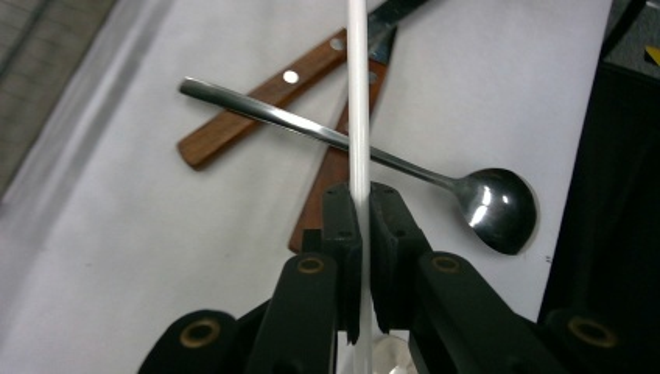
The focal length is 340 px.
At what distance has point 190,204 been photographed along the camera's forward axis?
0.155 m

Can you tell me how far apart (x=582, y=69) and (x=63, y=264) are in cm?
27.2

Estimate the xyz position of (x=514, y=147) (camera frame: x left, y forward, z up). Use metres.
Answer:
(-0.092, 0.168, 0.020)

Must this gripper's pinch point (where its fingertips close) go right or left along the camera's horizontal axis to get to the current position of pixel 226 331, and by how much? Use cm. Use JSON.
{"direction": "left", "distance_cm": 2.7}

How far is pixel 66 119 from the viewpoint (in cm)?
15.9

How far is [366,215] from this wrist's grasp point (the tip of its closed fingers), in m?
0.016

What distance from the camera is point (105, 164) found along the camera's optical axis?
15.7 centimetres

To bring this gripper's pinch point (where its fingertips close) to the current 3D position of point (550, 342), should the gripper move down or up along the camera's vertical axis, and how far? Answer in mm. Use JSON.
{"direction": "down", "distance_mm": 19}

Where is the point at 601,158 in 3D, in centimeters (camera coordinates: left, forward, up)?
(-14.2, 17.5, 1.5)

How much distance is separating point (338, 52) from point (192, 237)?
0.110 metres

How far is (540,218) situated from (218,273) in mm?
154

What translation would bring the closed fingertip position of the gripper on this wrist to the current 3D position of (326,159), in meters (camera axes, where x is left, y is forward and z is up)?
(0.011, 0.040, 0.020)

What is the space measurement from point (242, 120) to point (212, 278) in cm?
7.2

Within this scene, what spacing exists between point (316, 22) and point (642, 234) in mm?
197

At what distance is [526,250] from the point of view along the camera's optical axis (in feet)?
0.522

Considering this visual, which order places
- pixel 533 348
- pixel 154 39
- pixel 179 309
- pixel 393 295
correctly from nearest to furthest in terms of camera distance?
pixel 533 348 < pixel 393 295 < pixel 179 309 < pixel 154 39

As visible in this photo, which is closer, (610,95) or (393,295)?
(393,295)

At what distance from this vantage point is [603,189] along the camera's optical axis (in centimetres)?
17.2

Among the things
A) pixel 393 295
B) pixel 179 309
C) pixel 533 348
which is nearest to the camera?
pixel 533 348

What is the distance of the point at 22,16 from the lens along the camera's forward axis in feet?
0.420

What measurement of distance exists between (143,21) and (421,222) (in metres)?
0.171

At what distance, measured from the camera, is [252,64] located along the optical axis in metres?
0.169

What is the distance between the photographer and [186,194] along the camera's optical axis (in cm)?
15.6

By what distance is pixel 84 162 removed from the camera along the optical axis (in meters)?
0.156

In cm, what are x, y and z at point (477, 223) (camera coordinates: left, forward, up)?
(-6.6, 15.1, -1.6)

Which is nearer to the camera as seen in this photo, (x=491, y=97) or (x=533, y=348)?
(x=533, y=348)

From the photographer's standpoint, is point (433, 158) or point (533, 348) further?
point (433, 158)
